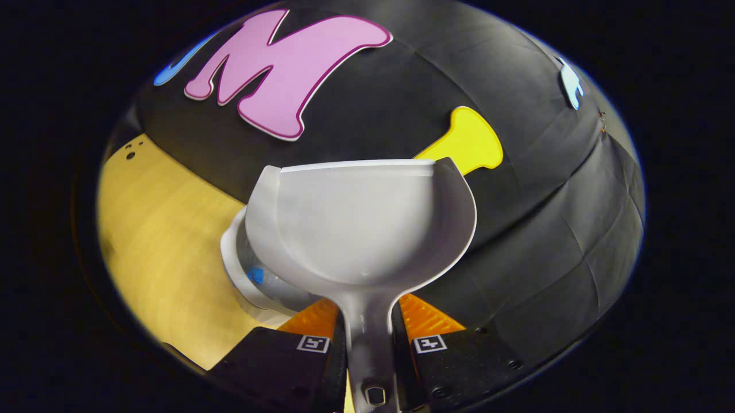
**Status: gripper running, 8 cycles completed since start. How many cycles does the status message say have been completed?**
The status message says 8 cycles have been completed.

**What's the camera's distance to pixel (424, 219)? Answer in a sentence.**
Pixel (424, 219) sits about 0.17 m away.

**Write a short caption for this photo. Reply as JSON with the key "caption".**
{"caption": "A gripper holding up a scoop in front of a dark backdrop with colourful letters"}

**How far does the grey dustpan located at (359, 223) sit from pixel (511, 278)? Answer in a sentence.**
They're about 0.58 m apart.

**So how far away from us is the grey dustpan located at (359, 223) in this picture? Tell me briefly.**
About 0.17 m.

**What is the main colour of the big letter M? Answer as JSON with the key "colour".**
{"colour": "pink"}

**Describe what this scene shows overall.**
A wide-angle view shows a gripper with orange-tipped fingers holding a pale dustpan by its handle. Behind it are a light wooden surface and black fabric decorated with bright cut-out shapes. A rounded container with a blue mark is partly hidden behind the dustpan.

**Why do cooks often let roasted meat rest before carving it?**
Resting helps the meat hold on to its juices when it is cut.

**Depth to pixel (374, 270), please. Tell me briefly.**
Maybe 0.15 m.

